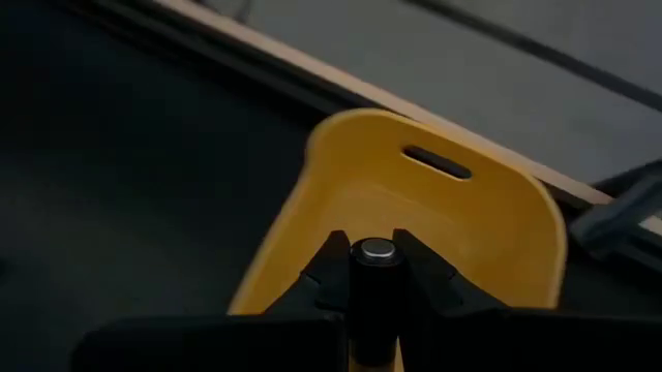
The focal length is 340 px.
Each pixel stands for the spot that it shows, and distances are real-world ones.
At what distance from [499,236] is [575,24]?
128.1cm

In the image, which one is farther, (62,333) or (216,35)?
(216,35)

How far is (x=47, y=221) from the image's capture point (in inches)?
6.97

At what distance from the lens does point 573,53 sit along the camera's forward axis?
1.042 metres

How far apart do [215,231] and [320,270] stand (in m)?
0.116

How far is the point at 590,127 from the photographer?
97.4cm

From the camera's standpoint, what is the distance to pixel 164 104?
0.202m

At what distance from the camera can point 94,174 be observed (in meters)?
0.186

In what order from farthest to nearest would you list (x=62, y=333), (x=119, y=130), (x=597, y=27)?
(x=597, y=27)
(x=119, y=130)
(x=62, y=333)

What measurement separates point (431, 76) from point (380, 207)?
2.988 feet

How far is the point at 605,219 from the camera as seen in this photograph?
0.536ft

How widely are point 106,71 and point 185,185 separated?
0.093 meters

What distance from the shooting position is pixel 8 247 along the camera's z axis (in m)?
0.172

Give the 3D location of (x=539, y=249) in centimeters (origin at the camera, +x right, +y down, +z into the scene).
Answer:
(8.0, 2.4, 13.0)

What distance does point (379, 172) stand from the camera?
16.9 cm

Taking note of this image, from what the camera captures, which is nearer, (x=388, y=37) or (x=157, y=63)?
(x=157, y=63)

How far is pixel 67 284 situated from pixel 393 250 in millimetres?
171

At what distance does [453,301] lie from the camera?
70 millimetres

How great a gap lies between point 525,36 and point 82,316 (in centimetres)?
127.1

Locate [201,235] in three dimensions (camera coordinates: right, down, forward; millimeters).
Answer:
(-71, 25, 180)

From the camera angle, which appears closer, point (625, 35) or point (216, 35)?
point (216, 35)

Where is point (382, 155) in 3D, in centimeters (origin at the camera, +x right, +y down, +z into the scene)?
(2.3, -1.5, 15.9)

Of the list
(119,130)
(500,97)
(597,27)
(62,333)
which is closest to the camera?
(62,333)
